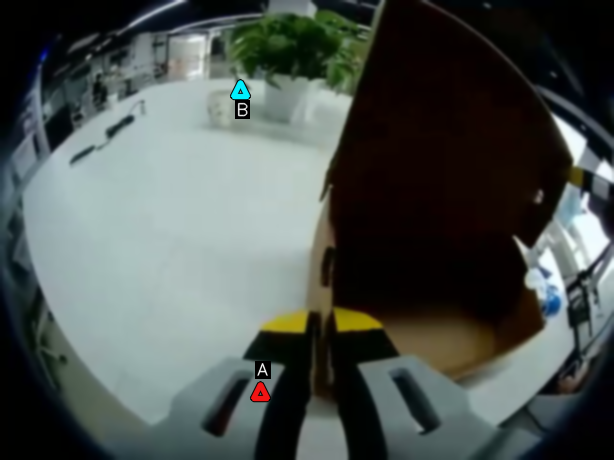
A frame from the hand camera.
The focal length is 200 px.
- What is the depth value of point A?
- Its depth is about 0.04 meters.
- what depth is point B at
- Estimated at 0.68 meters.
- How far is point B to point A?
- 0.93 meters
